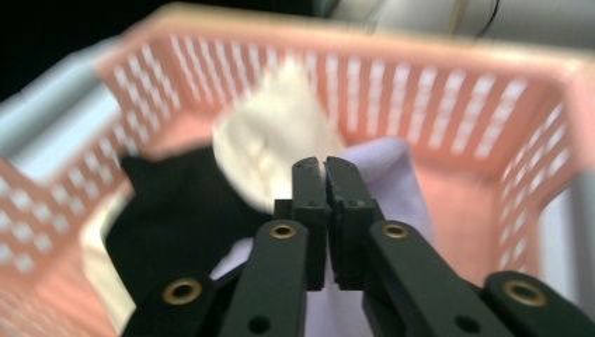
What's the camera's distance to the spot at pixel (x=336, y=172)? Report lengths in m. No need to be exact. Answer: 0.10 m.
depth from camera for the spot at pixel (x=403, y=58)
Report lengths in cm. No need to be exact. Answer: 18 cm.
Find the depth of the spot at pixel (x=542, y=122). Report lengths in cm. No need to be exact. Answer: 16 cm.
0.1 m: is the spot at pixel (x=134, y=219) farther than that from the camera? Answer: Yep.
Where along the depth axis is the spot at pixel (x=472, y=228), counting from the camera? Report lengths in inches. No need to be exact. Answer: 7 in.
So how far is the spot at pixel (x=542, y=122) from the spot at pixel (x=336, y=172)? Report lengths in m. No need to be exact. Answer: 0.13 m.
